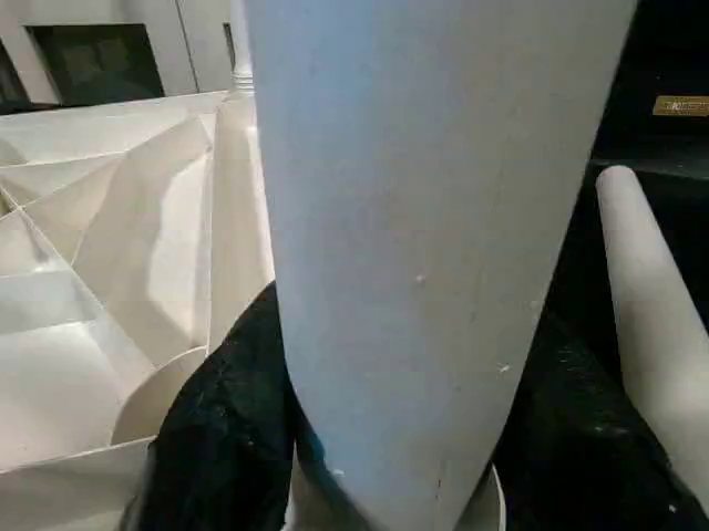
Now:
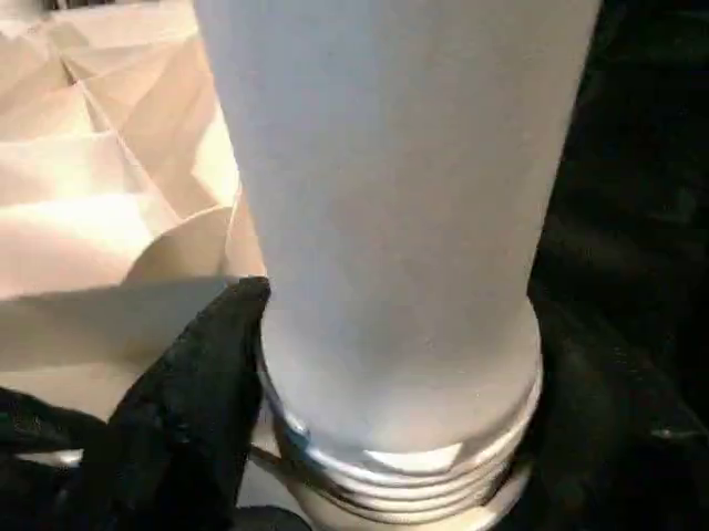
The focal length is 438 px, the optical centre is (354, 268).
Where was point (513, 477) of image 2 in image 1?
out of view
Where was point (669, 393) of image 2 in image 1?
on the gripper
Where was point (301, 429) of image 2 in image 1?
out of view
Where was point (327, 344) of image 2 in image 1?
out of view
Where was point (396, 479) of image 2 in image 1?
out of view
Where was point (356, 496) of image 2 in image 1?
out of view
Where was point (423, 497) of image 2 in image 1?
out of view
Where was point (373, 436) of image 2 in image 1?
out of view
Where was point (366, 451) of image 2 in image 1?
out of view
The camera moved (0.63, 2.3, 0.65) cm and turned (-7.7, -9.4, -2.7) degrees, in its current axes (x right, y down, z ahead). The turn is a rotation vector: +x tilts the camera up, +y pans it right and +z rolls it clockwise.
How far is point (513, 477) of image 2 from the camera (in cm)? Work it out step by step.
Same point in image 1: out of view, so can't triangulate
Depth: about 7.6 cm
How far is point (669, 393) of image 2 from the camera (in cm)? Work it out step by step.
Same point in image 1: it moves with the camera, so can't triangulate
Depth: about 6.6 cm
